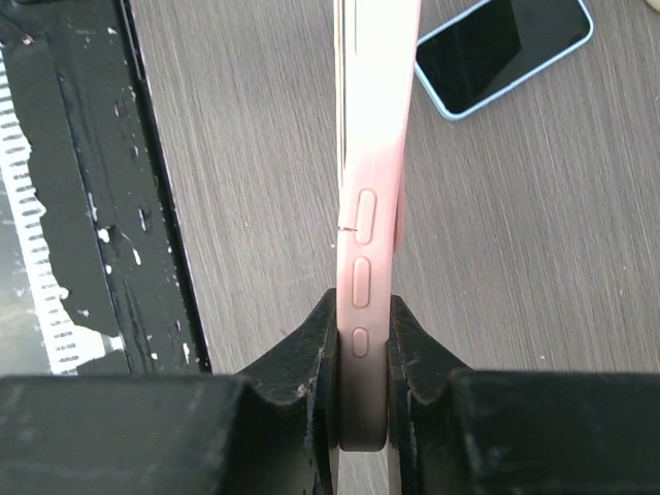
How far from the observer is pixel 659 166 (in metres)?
0.367

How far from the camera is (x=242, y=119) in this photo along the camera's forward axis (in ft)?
1.307

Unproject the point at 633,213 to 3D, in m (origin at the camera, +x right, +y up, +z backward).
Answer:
(0.270, 0.030, -0.370)

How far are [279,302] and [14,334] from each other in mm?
235

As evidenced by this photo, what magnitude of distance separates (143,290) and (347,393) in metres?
0.349

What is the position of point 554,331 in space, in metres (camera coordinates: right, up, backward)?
(0.200, -0.075, -0.380)

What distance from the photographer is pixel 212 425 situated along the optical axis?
35 millimetres

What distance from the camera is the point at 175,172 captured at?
40.5 cm

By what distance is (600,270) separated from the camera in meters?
0.374

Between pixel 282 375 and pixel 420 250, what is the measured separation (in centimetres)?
32.3

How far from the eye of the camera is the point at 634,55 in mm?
366

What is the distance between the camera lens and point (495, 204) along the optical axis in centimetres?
38.1

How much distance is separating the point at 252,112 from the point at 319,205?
0.327 ft

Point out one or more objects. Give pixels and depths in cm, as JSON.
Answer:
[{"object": "blue-edged phone", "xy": [500, 52], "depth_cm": 36.7}, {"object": "pink phone case", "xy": [378, 102], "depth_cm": 8.9}]

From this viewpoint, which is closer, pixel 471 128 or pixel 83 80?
pixel 471 128

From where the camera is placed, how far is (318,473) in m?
0.071

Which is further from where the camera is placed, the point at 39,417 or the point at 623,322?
the point at 623,322

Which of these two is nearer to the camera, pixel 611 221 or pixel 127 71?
pixel 611 221
